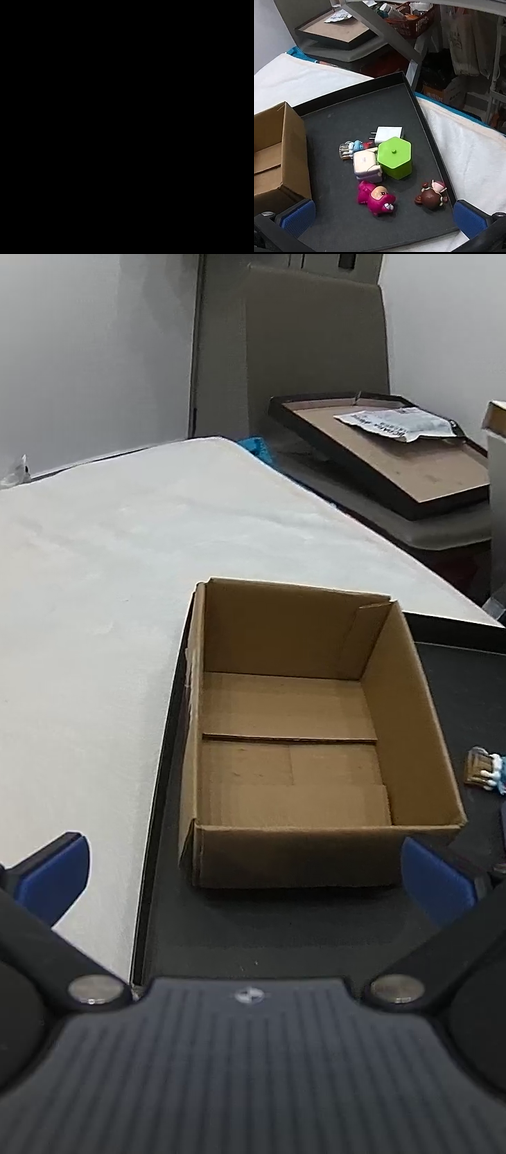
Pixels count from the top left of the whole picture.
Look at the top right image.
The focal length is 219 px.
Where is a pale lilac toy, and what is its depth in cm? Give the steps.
Pixel: (367, 168)
Opposite edges: (363, 150), (370, 182)
Size in the image = sqrt((370 - 363)**2 + (182 - 150)**2) = 33 px
Actual size ~ 5.1 cm
Depth = focal length * actual size / size in the image = 219 * 5.1 / 33 = 33.8 cm
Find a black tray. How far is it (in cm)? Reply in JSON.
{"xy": [348, 230], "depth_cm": 31.3}
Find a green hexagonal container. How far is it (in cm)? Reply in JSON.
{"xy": [395, 158], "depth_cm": 31.8}
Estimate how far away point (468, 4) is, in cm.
26.3
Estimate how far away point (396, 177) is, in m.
0.337
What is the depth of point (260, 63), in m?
1.478
